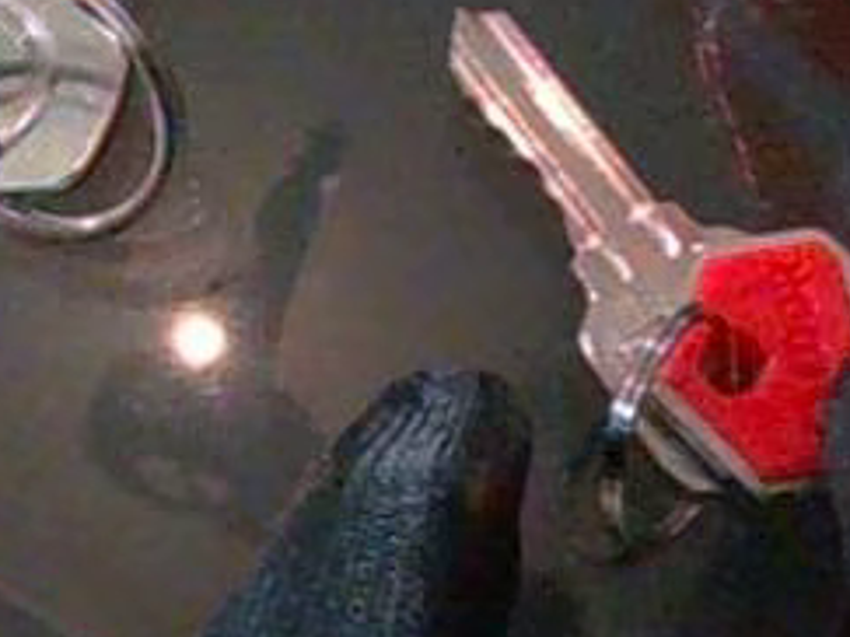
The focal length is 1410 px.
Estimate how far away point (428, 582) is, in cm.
7.3
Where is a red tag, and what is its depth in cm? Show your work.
Position in the image: (767, 348)
Edge pixels: (728, 447), (811, 240)
Span in the image = sqrt((811 - 728)^2 + (447 - 240)^2) = 223 px
Real span ≈ 1.8 cm
Depth = focal length * real span / span in the image = 1410 * 1.8 / 223 = 11.4 cm
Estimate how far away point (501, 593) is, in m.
0.08
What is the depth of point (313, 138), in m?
0.13
